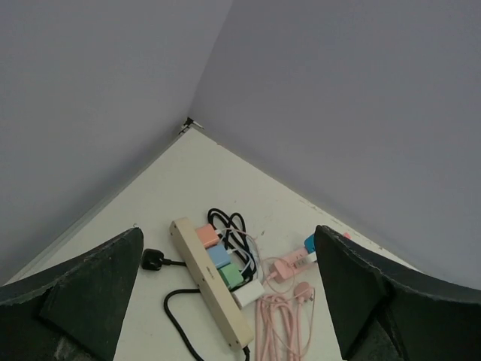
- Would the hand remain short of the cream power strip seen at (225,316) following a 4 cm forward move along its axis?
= Yep.
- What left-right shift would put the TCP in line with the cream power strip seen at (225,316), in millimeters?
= 23 to the left
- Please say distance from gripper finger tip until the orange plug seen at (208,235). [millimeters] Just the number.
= 436
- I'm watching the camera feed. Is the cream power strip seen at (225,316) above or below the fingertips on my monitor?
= Below.
